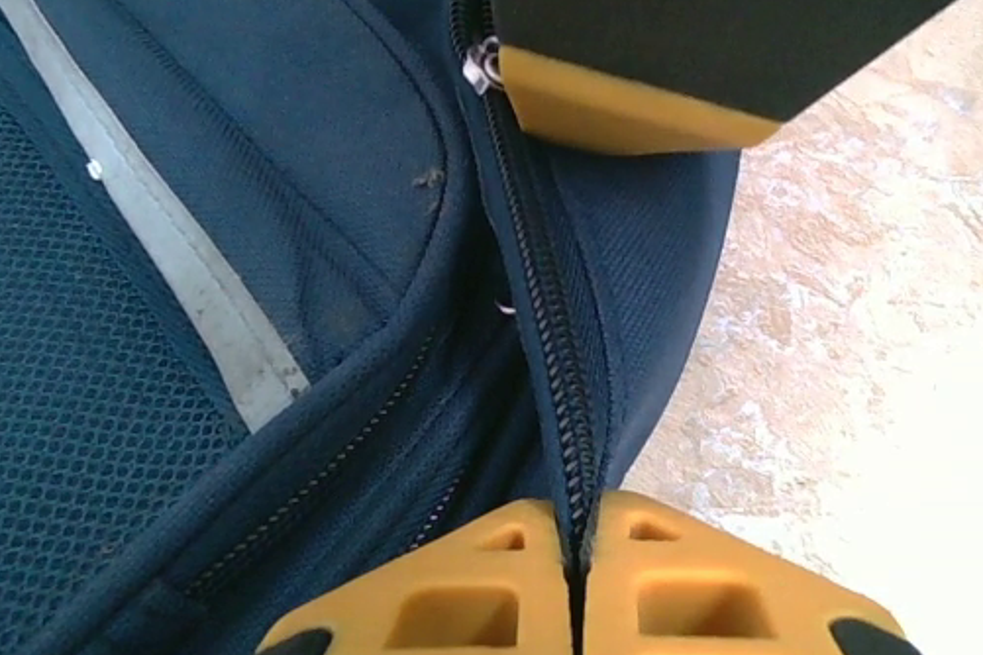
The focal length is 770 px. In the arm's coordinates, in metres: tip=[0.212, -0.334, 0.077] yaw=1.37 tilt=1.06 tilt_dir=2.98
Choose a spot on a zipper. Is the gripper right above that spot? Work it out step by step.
Zipper: at (536, 297)
Where the gripper would land: (584, 542)
Gap right in the picture: about -0.004 m
Gap up in the picture: about 0.021 m
Picture right, in the arm's axes = (cos(yaw), sin(yaw)) = (cos(1.37), sin(1.37)) = (0.199, 0.980)
Picture up, in the arm's axes = (-sin(yaw), cos(yaw)) = (-0.980, 0.199)
Move = gap right * picture right + gap up * picture up = -0.004 * (0.199, 0.980) + 0.021 * (-0.980, 0.199) = (-0.021, 0.000) m
Goal = tip + move = (0.212, -0.334) + (-0.021, 0.000) = (0.191, -0.334) m
Distance to move = sqrt((-0.021)^2 + 0.000^2) = 0.021 m
Lined up (within 0.02 m)? 0.021 >= 0.02, so no
